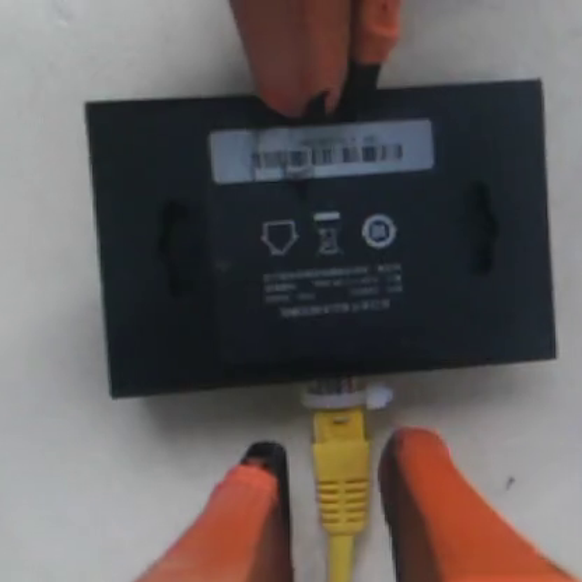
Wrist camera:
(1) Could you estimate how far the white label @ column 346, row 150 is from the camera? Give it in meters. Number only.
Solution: 0.131
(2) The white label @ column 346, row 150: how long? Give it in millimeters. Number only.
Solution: 42
